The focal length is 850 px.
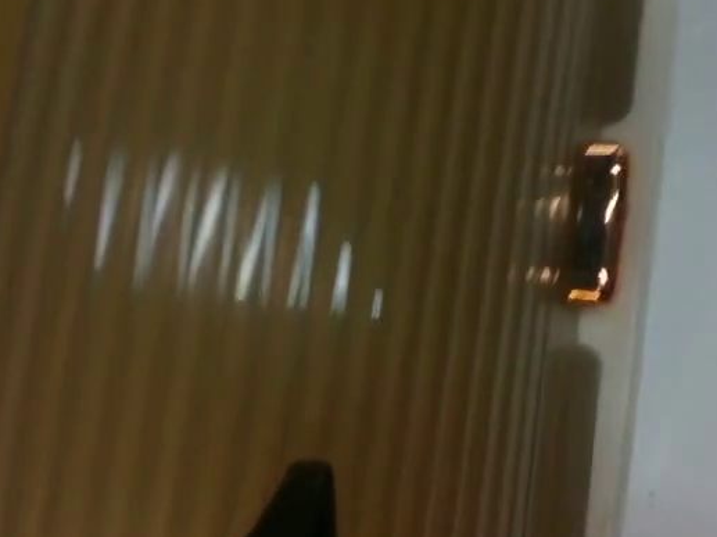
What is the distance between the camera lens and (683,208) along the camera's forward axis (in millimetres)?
348

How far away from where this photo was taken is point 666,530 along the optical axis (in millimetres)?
332

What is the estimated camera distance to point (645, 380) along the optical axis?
346mm

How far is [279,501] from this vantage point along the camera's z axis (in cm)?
10.1

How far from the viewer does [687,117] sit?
354 mm

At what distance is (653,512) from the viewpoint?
337 millimetres

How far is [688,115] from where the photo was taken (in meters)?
0.354

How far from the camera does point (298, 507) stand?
3.93 inches

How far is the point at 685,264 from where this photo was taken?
34.5 cm
